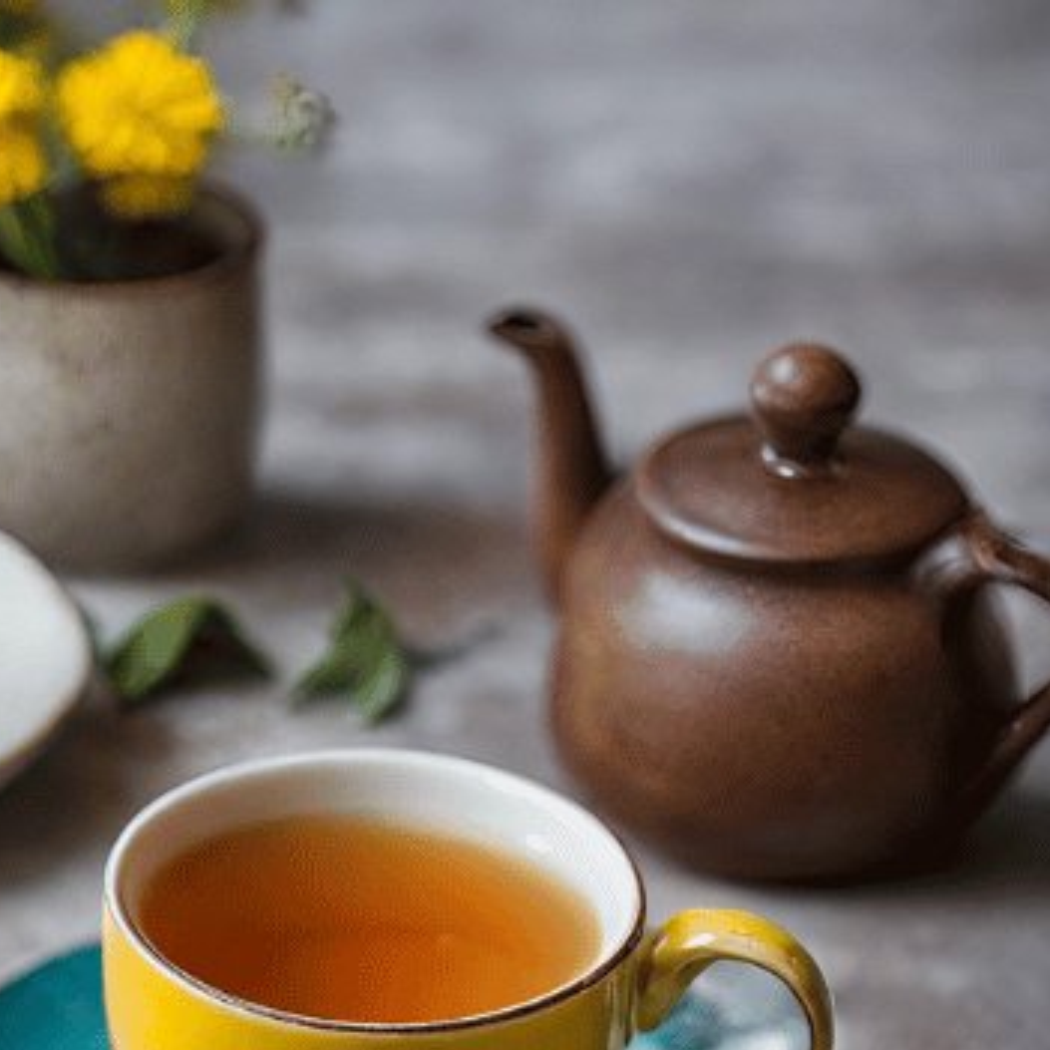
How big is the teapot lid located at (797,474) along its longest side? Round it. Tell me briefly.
I make the teapot lid located at (797,474) about 6 cm.
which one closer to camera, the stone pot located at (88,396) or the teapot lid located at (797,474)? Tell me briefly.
It looks like the teapot lid is nearer.
